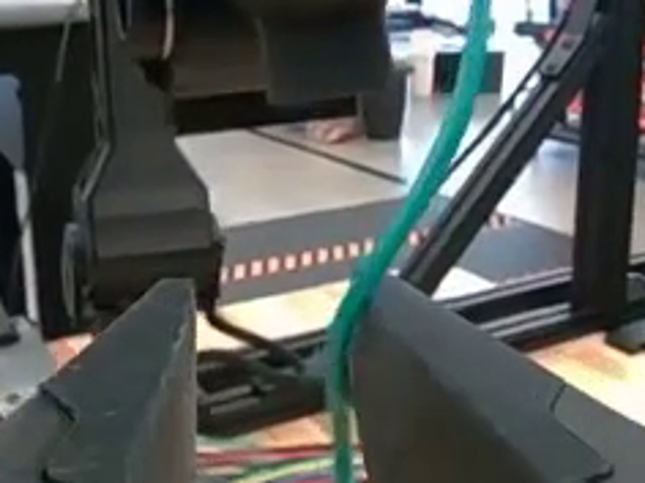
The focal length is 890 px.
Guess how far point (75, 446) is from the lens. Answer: 6.3 cm
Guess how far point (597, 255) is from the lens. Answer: 68.6 cm
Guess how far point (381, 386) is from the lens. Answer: 9.7 cm
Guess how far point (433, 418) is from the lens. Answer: 8.4 cm
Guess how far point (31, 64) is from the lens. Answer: 79.8 cm
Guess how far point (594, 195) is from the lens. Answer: 67.4 cm
